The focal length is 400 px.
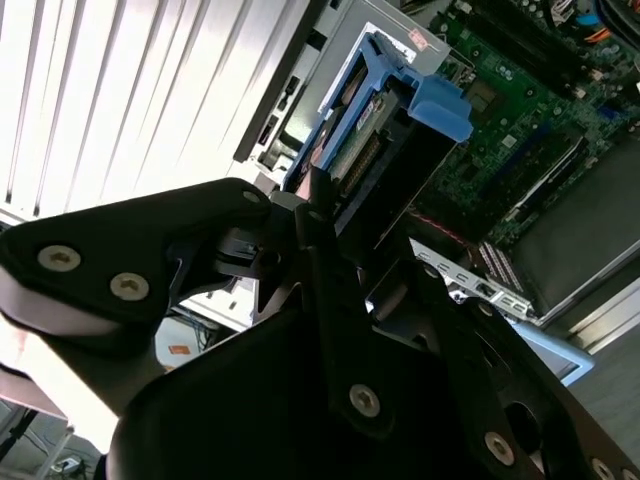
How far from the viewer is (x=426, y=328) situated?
0.320 ft

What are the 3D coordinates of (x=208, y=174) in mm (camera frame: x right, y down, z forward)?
(-144, -83, 517)

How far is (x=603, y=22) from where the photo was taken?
0.336m

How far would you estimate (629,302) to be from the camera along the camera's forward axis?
0.572 metres

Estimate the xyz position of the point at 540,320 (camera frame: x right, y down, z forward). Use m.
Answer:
(0.221, 0.082, 0.391)

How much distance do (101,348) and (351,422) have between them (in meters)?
0.044

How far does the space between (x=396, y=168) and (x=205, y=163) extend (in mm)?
424

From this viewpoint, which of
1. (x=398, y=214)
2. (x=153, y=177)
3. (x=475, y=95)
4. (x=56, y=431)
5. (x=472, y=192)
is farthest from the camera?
(x=56, y=431)

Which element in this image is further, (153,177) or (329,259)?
(153,177)

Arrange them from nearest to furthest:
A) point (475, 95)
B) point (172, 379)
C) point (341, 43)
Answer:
point (172, 379) → point (341, 43) → point (475, 95)

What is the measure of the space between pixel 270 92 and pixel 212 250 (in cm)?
21.8

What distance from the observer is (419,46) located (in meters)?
0.280

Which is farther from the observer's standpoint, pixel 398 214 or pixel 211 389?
pixel 398 214

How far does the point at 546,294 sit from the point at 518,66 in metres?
0.240

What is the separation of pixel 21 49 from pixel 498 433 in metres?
0.587

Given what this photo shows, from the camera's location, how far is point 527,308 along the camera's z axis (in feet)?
1.258

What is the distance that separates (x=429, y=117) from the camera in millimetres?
116

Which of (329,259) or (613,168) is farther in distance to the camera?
(613,168)

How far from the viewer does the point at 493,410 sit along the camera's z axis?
0.248 feet

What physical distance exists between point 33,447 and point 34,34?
289.6 cm

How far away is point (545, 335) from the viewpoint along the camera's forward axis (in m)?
0.582

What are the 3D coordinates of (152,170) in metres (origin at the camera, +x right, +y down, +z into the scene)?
(-0.219, -0.089, 0.520)

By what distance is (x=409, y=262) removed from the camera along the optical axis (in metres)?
0.125
